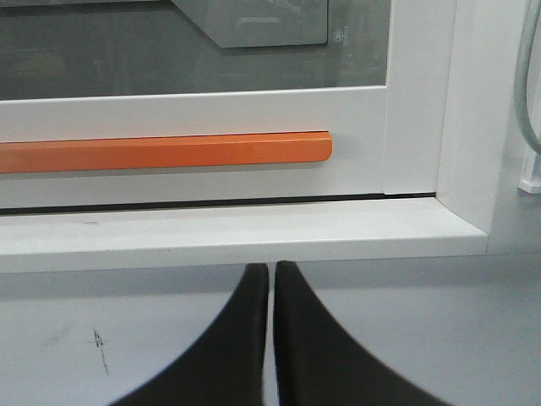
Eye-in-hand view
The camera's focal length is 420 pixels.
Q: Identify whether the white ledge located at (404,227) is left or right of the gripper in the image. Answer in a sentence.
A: That's right.
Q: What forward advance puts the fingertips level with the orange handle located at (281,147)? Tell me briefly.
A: 27.7 cm from the fingertips.
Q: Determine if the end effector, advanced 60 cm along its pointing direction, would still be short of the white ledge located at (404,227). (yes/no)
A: no
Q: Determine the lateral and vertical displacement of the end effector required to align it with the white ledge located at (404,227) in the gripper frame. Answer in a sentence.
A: It's 13.1 cm right and 10.7 cm down.
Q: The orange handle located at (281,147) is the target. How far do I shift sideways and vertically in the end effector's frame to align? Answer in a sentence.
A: It's 1.3 cm right and 3.2 cm down.
